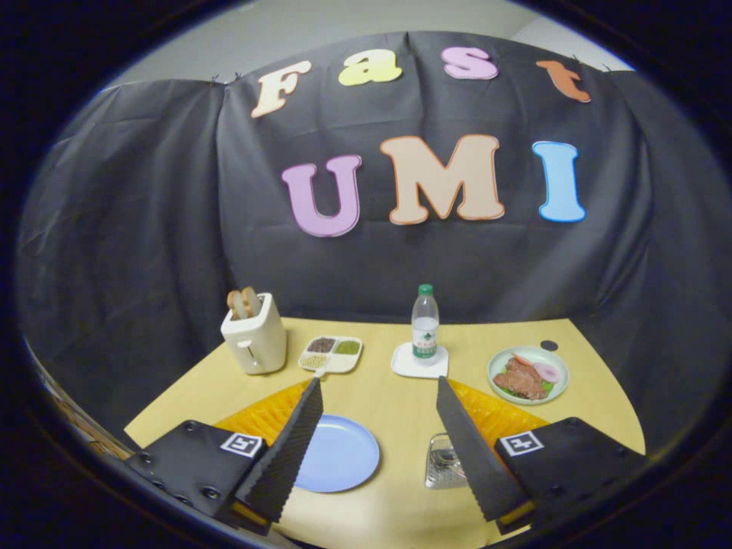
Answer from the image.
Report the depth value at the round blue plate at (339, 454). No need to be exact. approximately 13 in
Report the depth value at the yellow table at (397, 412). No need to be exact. approximately 17 in
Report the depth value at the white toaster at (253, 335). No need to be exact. approximately 21 in
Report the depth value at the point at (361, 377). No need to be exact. approximately 22 in
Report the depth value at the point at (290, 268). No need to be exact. approximately 34 in
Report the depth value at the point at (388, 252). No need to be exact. approximately 30 in
